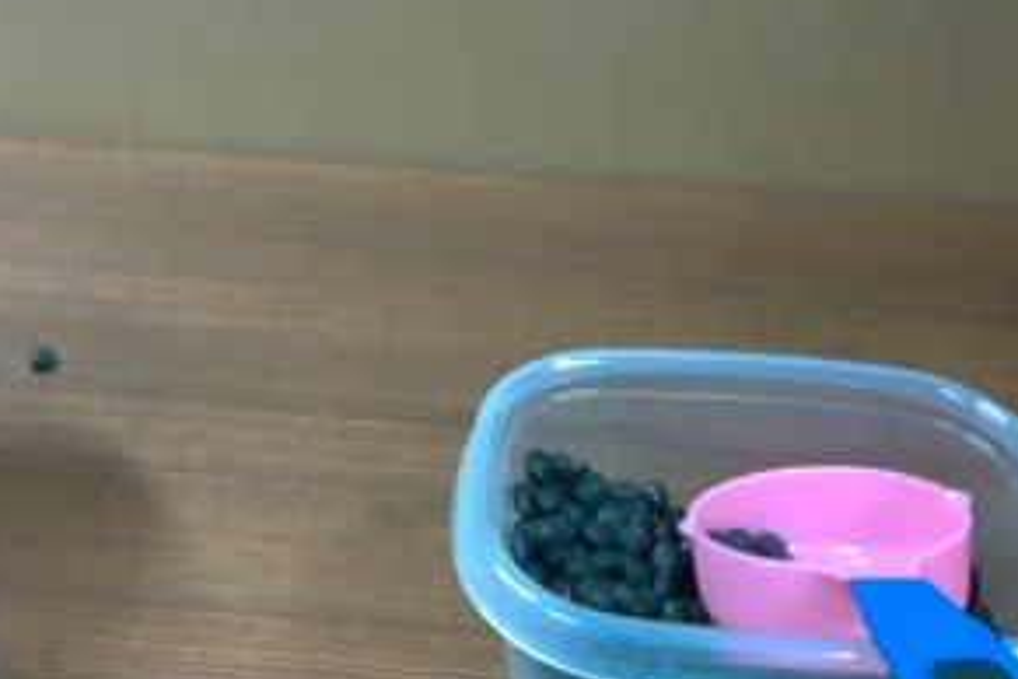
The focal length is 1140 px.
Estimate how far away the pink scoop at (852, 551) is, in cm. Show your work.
Actual size ≈ 7.2 cm
Endpoints: (694, 551), (967, 551)
Apparent size = 967 - 694 = 273 px
Depth = focal length · actual size / apparent size = 1140 · 7.2 / 273 = 30.1 cm
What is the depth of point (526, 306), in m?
0.507
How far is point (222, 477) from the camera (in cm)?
39.0
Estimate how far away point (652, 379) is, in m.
0.338
